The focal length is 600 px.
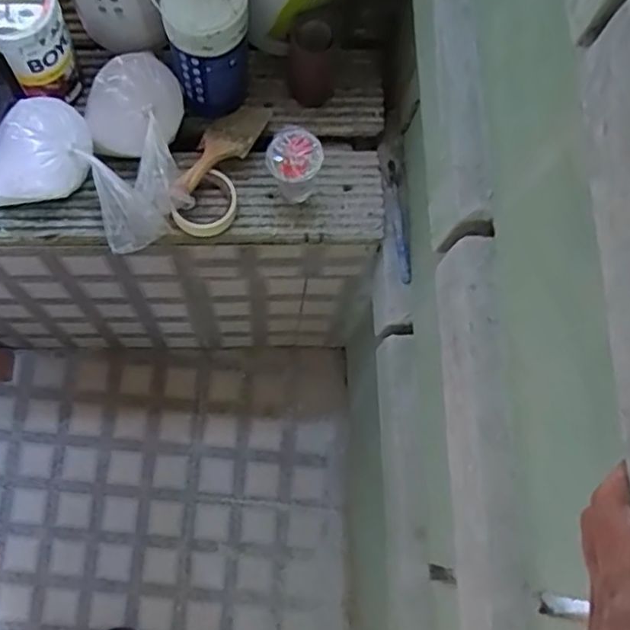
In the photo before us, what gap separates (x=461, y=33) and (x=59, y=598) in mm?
1188

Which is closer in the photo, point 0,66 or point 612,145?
point 612,145

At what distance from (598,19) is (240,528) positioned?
3.616ft

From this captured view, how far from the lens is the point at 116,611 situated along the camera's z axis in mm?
1142

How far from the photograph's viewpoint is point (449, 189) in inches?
24.91

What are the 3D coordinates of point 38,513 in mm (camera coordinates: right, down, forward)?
(-594, 428, 1189)

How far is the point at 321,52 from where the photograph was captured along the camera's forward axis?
907 mm

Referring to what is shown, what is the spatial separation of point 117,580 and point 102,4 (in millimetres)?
1023

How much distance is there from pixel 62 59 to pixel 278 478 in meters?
0.88

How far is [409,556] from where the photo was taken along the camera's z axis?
0.76 m

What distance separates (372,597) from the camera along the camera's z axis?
1186mm

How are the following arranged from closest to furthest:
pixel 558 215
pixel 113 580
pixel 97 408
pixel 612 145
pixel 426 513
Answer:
pixel 612 145
pixel 558 215
pixel 426 513
pixel 113 580
pixel 97 408

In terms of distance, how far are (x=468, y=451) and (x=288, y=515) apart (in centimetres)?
79.6

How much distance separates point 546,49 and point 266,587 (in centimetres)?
105.7

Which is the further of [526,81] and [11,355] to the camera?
[11,355]

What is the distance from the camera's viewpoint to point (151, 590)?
1168 mm

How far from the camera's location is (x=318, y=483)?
128.5 cm

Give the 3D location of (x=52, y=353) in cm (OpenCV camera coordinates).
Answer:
(-59.7, 9.1, 130.3)

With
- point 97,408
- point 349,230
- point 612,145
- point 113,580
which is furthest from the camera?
point 97,408

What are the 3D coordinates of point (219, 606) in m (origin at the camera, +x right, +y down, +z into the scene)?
(-0.200, 0.615, 1.179)

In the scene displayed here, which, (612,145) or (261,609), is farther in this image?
(261,609)

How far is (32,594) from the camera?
1133 mm

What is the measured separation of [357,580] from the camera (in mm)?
1200
